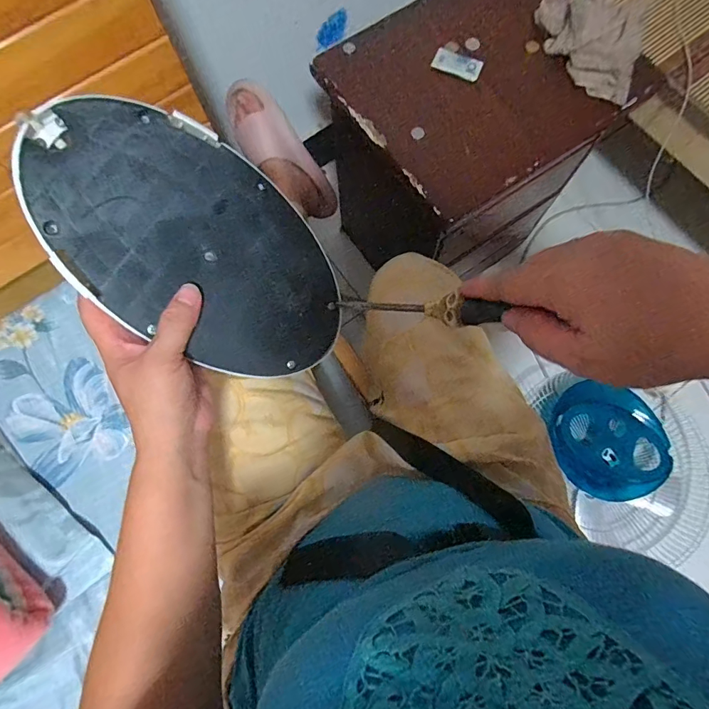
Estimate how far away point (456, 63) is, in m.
0.60
